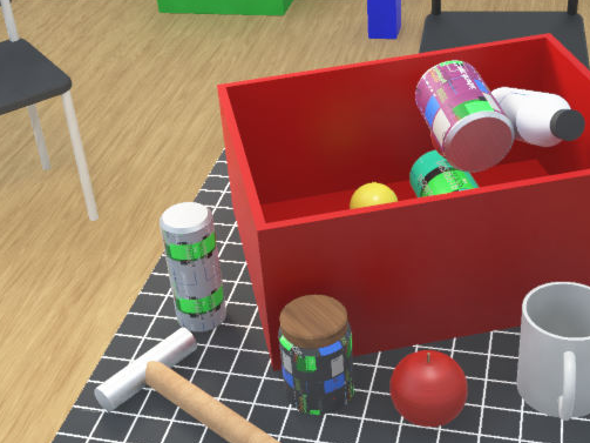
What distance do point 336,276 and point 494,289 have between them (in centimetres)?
16.4

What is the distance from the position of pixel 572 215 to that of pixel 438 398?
0.22m

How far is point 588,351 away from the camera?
828mm

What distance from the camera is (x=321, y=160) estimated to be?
116.8 centimetres

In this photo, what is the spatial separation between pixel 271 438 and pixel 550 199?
1.104 ft

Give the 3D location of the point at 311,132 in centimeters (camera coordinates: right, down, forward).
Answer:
(2.0, -10.6, 114.3)

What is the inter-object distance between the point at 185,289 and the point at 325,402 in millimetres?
189

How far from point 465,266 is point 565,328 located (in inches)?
4.31

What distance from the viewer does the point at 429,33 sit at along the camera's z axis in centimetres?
269.3

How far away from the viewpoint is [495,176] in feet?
3.94

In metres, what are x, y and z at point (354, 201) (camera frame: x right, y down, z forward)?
(0.068, -0.023, 1.100)

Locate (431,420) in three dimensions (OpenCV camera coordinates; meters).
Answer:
(0.119, 0.173, 0.845)

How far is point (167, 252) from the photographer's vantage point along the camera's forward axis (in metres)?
0.95

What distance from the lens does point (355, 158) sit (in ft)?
3.86

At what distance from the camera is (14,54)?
2.79 meters

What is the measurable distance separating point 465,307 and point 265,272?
21.0 centimetres

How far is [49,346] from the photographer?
241.8 cm

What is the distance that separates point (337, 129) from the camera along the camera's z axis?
1.15m
